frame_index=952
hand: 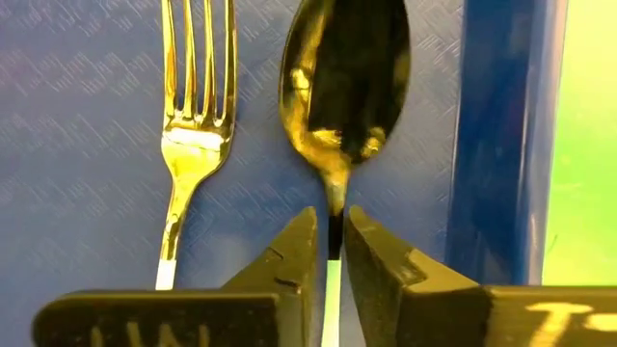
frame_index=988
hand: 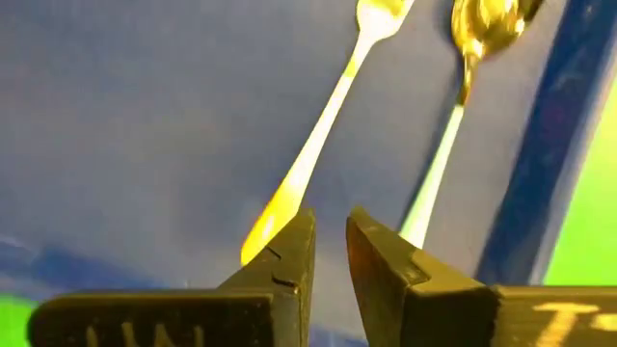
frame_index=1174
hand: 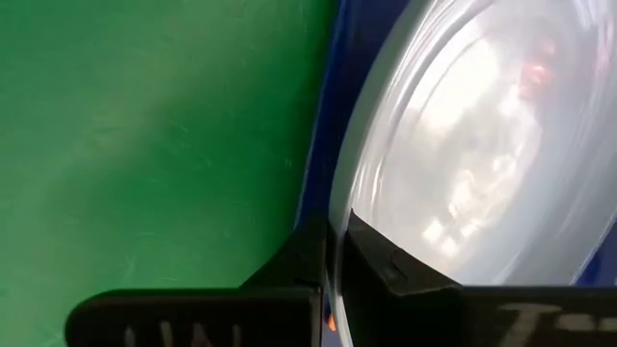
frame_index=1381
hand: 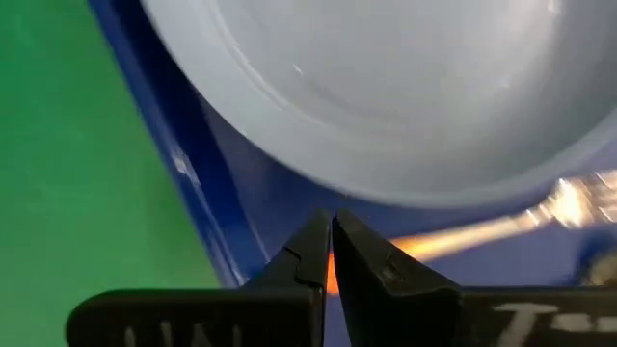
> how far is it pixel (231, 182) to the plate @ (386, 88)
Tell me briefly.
10 cm or so.
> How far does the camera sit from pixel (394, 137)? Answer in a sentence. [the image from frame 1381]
Pixel (394, 137) sits about 17 cm away.
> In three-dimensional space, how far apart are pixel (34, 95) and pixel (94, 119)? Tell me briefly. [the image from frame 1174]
Roughly 2 cm in a straight line.
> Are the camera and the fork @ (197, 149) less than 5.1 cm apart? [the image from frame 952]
no
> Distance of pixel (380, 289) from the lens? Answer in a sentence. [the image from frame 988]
The depth is 7 cm.
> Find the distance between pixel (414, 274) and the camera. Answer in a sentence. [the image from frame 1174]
I'd estimate 6 cm.
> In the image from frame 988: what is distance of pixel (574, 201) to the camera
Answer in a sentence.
It's 16 cm away.
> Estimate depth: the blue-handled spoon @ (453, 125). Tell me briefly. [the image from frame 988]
Approximately 17 cm.
